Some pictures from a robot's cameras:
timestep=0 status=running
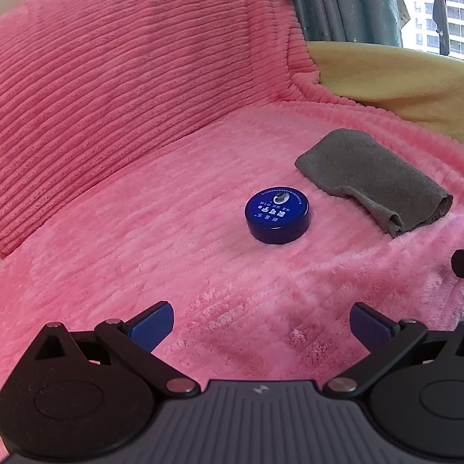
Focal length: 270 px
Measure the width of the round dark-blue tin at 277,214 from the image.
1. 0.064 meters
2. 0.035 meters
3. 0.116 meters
1
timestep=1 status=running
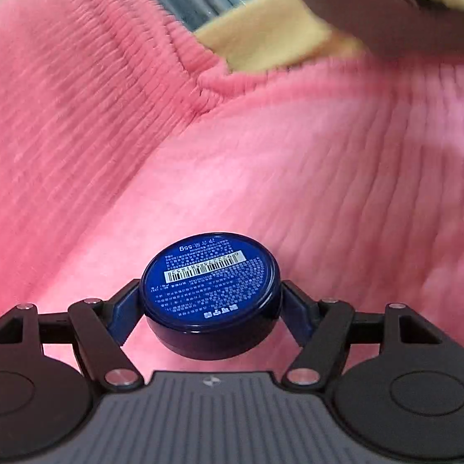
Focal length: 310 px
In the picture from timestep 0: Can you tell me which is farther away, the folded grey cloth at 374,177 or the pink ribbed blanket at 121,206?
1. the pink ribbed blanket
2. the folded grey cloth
1
